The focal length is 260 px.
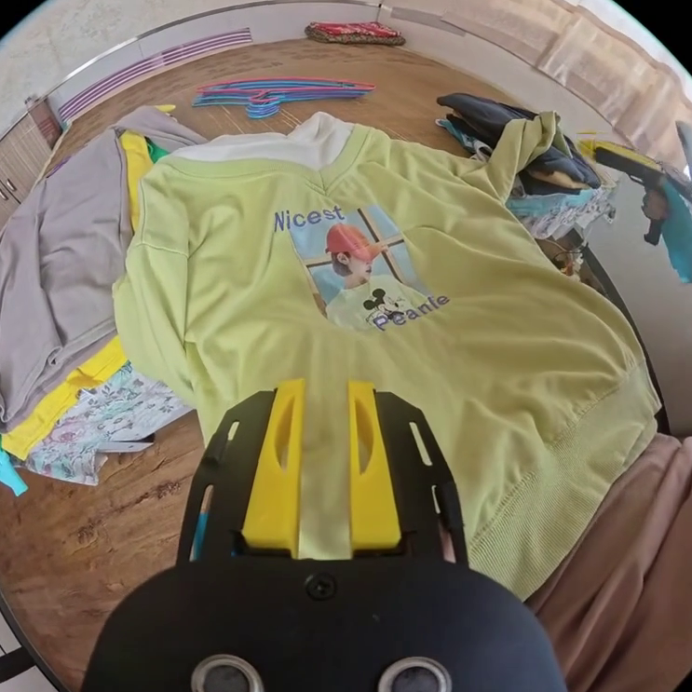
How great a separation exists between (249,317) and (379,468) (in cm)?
19.8

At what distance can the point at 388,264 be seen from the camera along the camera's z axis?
0.976 feet

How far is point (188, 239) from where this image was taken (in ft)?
0.738

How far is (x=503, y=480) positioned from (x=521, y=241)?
0.988 feet

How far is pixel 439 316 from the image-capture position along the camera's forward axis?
0.272 m

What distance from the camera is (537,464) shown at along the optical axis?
160 millimetres

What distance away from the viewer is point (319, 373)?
214 millimetres

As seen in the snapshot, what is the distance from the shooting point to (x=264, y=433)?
8.6 centimetres

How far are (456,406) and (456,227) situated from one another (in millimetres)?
236

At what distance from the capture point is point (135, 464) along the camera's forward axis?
0.627m

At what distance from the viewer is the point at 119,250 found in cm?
23.3

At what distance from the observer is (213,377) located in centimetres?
21.2

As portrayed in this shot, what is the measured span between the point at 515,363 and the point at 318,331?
0.196m

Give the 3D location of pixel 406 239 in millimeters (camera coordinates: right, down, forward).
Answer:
(74, -130, 306)

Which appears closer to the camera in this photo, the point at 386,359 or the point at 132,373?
the point at 386,359

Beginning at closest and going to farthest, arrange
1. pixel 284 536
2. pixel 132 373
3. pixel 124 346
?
1. pixel 284 536
2. pixel 124 346
3. pixel 132 373

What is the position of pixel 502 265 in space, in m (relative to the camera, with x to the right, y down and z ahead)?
(0.187, -0.100, 0.281)

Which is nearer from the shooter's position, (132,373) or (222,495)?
(222,495)

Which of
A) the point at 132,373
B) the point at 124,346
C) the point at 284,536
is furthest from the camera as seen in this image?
the point at 132,373

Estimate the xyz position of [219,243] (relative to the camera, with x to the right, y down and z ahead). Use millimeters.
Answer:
(-125, -106, 237)

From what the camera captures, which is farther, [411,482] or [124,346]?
[124,346]

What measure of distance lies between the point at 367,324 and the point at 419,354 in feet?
0.198

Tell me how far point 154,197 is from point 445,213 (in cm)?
34.1
